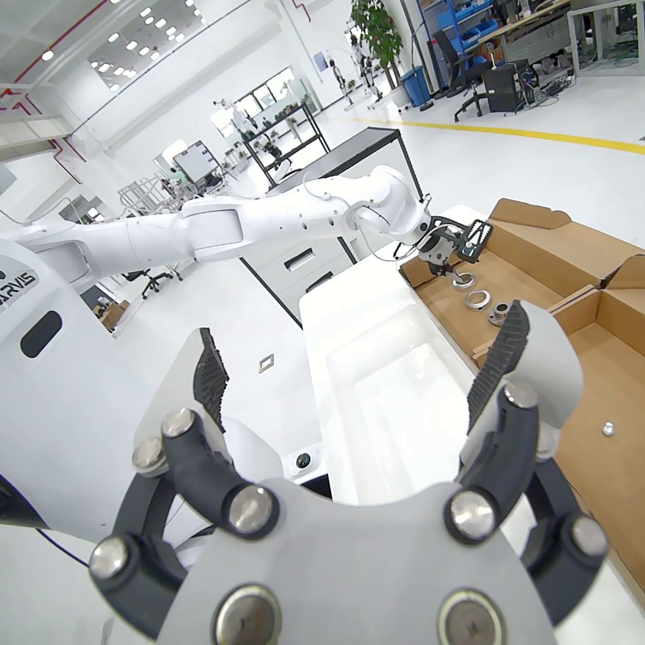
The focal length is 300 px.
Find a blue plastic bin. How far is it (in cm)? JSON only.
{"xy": [413, 81], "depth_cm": 430.2}
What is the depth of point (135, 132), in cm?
492.6
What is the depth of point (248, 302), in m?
2.62
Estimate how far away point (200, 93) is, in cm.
487.7
